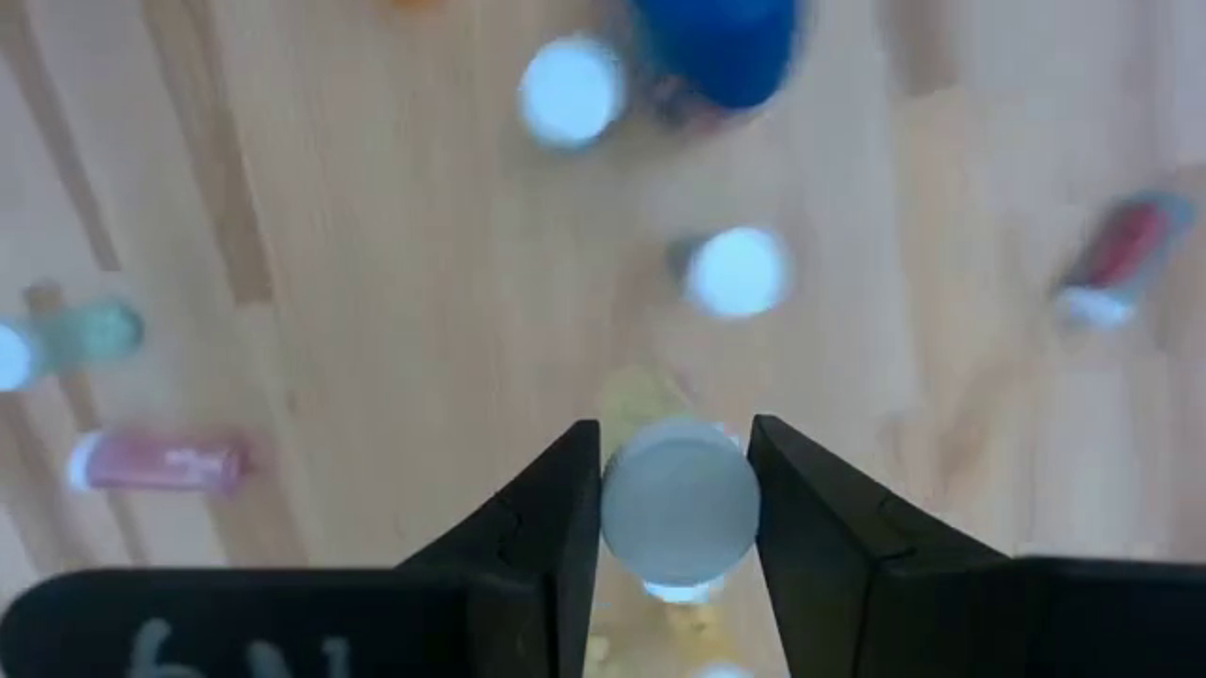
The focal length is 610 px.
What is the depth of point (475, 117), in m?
0.270
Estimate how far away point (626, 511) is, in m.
0.095
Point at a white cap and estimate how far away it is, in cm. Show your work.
Location: (571, 85)
Opposite edges: (519, 92), (622, 92)
Size in pixels = 622 - 519 = 103 px
True size ≈ 2.9 cm
Depth = focal length × true size / size in pixels = 610 × 2.9 / 103 = 17.2 cm
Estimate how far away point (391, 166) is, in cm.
27.2
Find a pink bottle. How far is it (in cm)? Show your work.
Location: (123, 458)
Opposite edges: (157, 489), (159, 436)
Size in pixels = √((159 - 157)² + (489 - 436)²) = 53 px
True size ≈ 2.4 cm
Depth = focal length × true size / size in pixels = 610 × 2.4 / 53 = 27.6 cm
